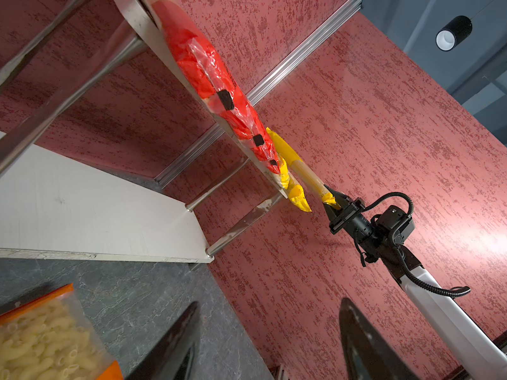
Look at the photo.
Input: Looking down the gripper's axis, how far ahead of the tips is the orange bag seen at (41, 342)? A rough figure will do. Spell it out.
Output: Eight centimetres
Input: Relative to where the hand is now, is the orange bag seen at (41, 342) left or right?
Output: Left
Input: Wrist camera view: which way, up or down, to aim the gripper at the orange bag seen at (41, 342)?
Output: Down
